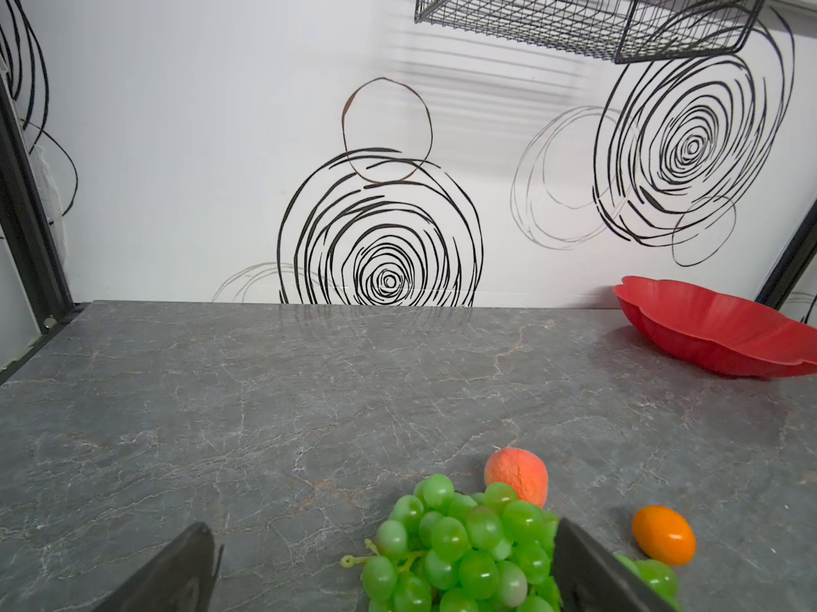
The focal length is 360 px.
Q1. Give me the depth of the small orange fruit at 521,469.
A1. The camera is 24.1 centimetres from the small orange fruit at 521,469.

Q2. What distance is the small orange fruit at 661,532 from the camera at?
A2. Its depth is about 22.9 centimetres.

